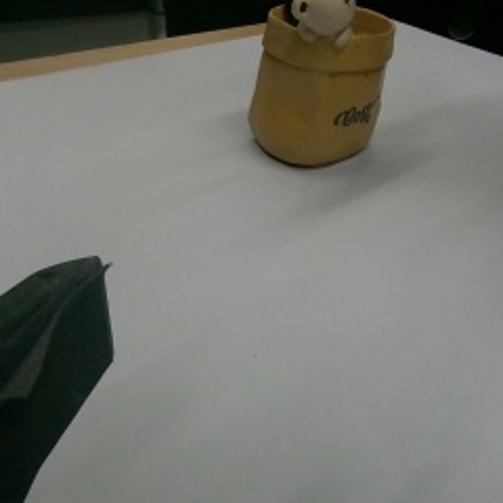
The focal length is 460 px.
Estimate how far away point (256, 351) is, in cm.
17.5
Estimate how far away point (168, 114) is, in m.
0.32
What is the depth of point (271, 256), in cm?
21.7
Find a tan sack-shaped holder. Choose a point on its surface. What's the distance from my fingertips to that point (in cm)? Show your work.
Where the fingertips would meet: at (326, 282), depth ≈ 11.4 cm
Tan sack-shaped holder: at (313, 114), depth ≈ 25.9 cm
Ahead = object depth − fingertip depth = 25.9 − 11.4 = 14.5 cm
Right of the fingertips ≈ 0.5 cm
Down from the fingertips ≈ -8.6 cm
Straight-line distance = √(ahead² + right² + down²) = √(14.5² + 0.5² + (-8.6)²) = 16.9 cm
